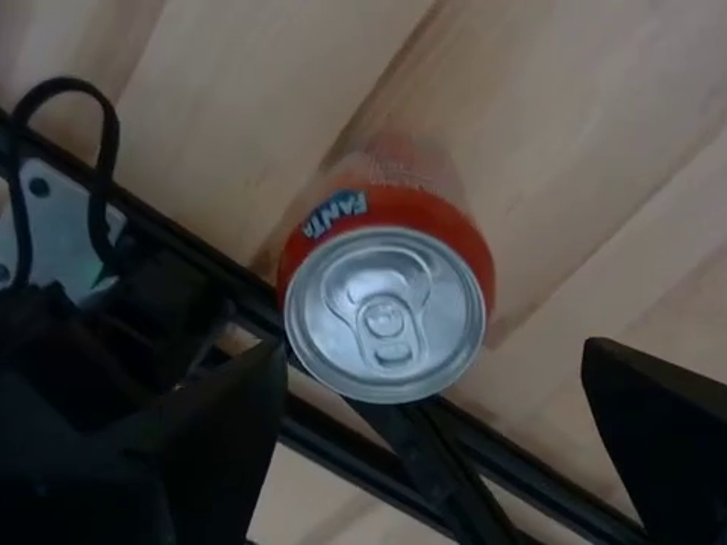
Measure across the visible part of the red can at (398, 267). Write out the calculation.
True size ~ 5.7 cm
Edges: (286, 315), (481, 233)
Apparent size = sqrt((481 - 286)**2 + (315 - 233)**2) = 212 px
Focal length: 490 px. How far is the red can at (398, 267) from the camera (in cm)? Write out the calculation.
Depth = focal length * true size / apparent size = 490 * 5.7 / 212 = 13.2 cm
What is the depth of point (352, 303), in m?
0.130
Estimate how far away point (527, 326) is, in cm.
27.0
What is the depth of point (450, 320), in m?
0.129
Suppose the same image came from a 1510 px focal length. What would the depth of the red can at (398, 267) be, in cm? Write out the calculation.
Depth = focal length * true size / apparent size = 1510 * 5.7 / 212 = 40.6 cm
